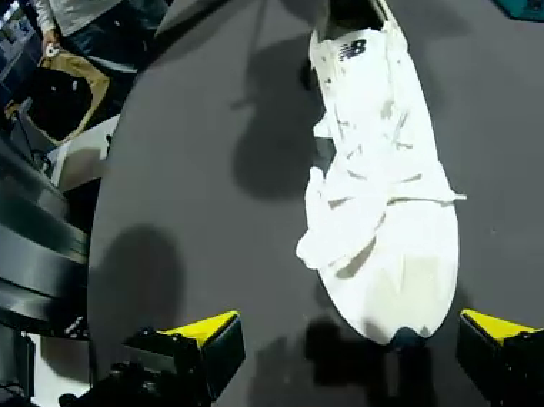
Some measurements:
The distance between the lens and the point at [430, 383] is 16.7 cm.
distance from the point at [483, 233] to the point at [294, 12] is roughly 40.5 cm
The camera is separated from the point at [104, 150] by 74.6 cm.
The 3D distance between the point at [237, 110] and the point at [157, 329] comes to 24.0 cm.
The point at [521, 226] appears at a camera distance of 18.7 cm.
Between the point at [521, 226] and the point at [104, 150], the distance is 89.4 cm.
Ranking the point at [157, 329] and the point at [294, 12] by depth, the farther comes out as the point at [294, 12].
